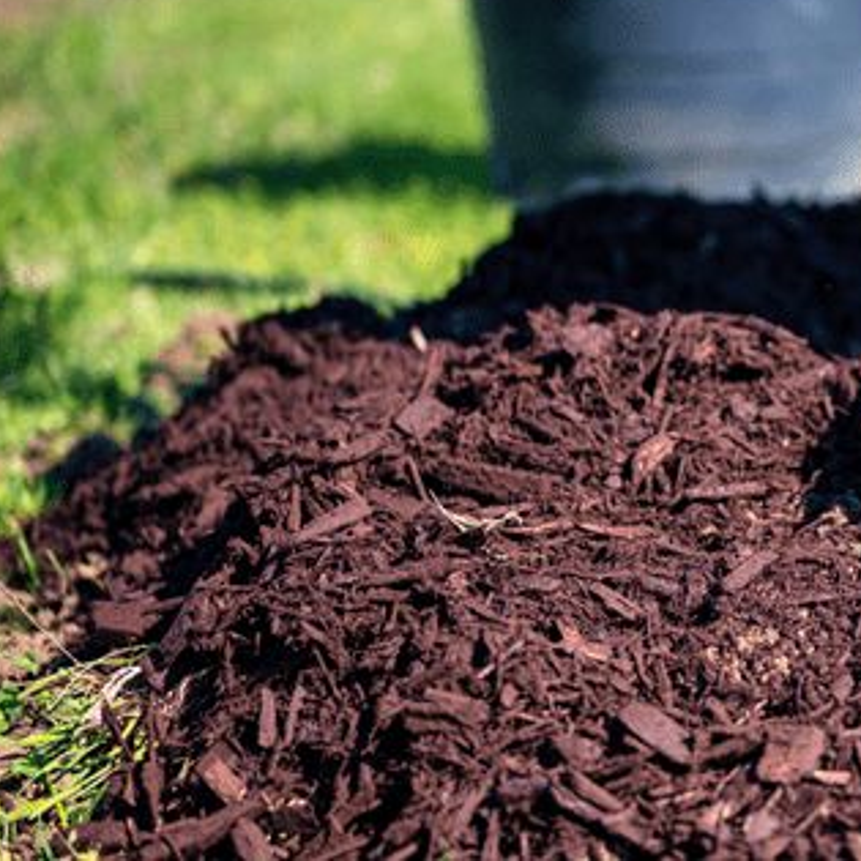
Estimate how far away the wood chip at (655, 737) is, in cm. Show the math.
Edges: (621, 709), (692, 762)
Physical span ≈ 4.0 cm
Apparent span = sqrt((692 - 621)^2 + (762 - 709)^2) = 89 px
Focal length ≈ 3180 px
Depth = focal length * physical span / apparent span = 3180 * 4.0 / 89 = 142.9 cm
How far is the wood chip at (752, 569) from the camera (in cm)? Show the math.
Edges: (722, 591), (774, 550)
Physical span ≈ 3.2 cm
Apparent span = sqrt((774 - 722)^2 + (591 - 550)^2) = 66 px
Depth = focal length * physical span / apparent span = 3180 * 3.2 / 66 = 154.2 cm
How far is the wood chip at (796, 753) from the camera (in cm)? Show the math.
Edges: (763, 749), (826, 749)
Physical span ≈ 2.9 cm
Apparent span = 826 - 763 = 63 px
Depth = focal length * physical span / apparent span = 3180 * 2.9 / 63 = 146.4 cm
